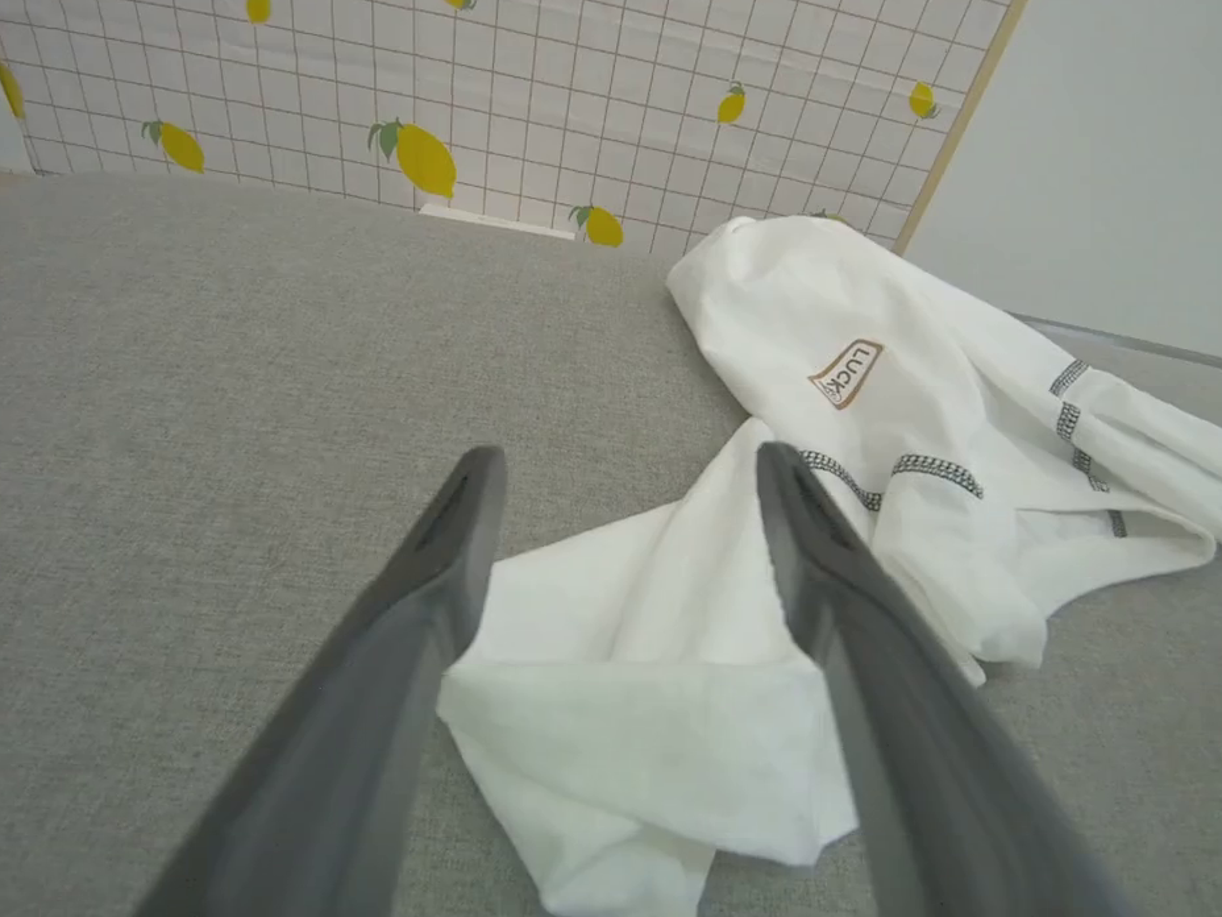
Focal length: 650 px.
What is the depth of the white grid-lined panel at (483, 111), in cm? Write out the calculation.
Real size ≈ 123.0 cm
Endpoints: (26, 111), (959, 111)
Size in pixels = 959 - 26 = 933 px
Distance = focal length · real size / size in pixels = 650 · 123.0 / 933 = 85.7 cm
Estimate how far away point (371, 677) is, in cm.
6.7
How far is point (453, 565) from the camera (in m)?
0.082
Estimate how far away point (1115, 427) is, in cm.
31.0
